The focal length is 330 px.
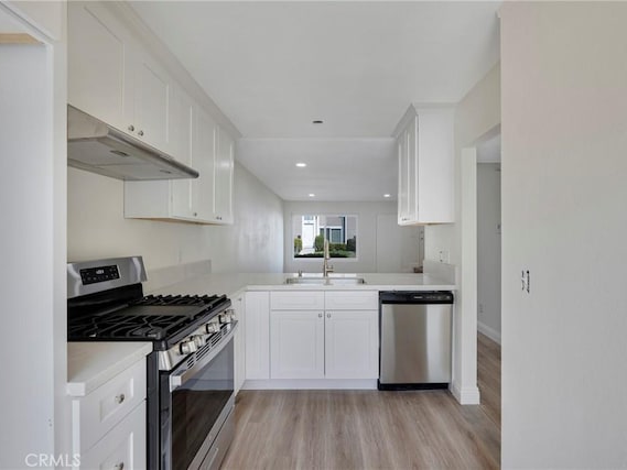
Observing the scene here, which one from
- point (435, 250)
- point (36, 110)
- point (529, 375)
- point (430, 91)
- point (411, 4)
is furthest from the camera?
point (435, 250)

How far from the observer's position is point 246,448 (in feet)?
6.60

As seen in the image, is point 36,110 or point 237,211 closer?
point 36,110

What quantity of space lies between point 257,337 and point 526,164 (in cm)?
229

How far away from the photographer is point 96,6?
1.40 metres

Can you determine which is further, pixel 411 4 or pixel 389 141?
pixel 389 141

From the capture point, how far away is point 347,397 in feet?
8.65

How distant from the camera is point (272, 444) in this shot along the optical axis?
80.5 inches

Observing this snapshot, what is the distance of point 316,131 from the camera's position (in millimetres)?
3269

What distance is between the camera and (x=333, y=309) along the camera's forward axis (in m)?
2.75

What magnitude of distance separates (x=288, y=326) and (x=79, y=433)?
1940 mm

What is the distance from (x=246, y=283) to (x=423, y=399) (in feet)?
5.69

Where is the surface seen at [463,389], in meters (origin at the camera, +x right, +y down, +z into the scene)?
(1.17, 1.20, 2.51)

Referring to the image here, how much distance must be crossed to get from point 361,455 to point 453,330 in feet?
4.16

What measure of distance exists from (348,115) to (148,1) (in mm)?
1659

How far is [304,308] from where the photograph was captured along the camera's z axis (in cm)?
275

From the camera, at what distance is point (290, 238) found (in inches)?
374

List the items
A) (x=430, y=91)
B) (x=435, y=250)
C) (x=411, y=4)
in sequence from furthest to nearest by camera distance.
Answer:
(x=435, y=250), (x=430, y=91), (x=411, y=4)

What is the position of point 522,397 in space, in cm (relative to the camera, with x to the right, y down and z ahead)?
(82, 64, 125)

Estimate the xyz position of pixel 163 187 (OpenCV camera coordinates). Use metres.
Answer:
(-0.90, -0.29, 2.03)

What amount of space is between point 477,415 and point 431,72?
241 centimetres

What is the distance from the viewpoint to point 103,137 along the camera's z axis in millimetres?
1194

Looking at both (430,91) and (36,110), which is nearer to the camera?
(36,110)
